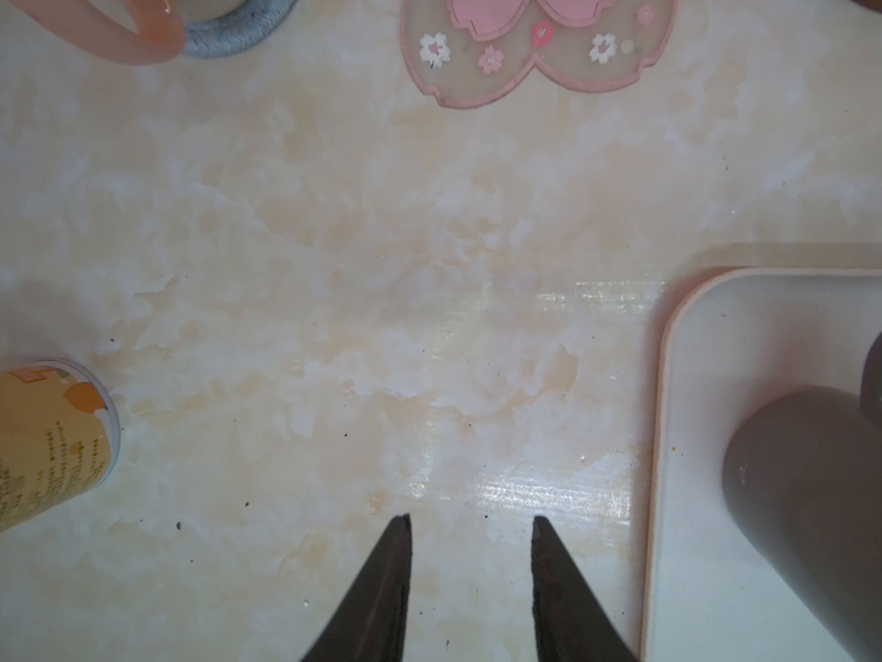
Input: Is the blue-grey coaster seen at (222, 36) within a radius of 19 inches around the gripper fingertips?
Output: Yes
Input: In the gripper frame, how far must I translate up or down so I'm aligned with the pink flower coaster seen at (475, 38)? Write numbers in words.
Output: Five inches up
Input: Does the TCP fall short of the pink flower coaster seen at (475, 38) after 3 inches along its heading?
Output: Yes
